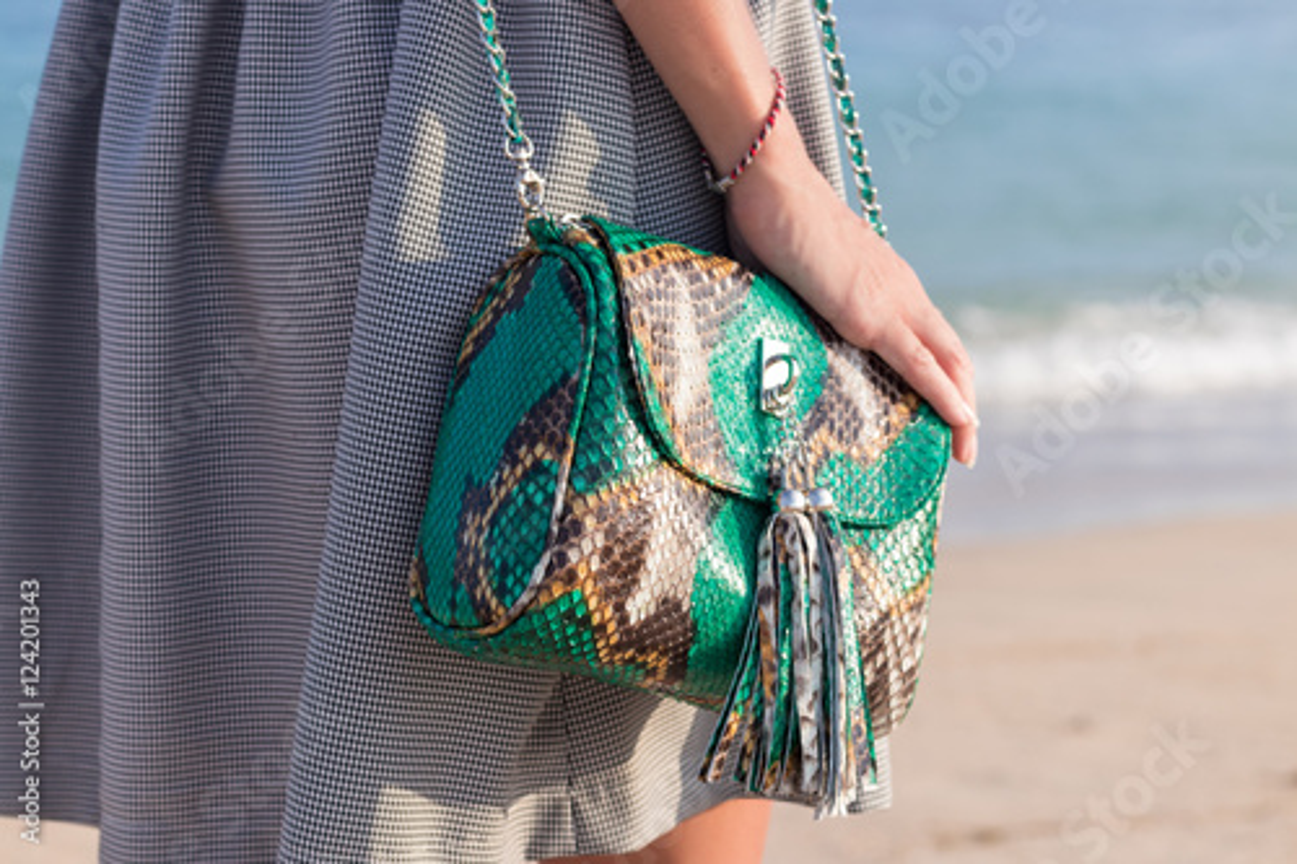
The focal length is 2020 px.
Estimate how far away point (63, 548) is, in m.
1.069
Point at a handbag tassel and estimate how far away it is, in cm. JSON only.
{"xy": [800, 670], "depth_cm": 88.8}
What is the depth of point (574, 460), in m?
0.838
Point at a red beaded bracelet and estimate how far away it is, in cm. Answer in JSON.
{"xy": [750, 151], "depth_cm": 93.5}
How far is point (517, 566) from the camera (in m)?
0.830
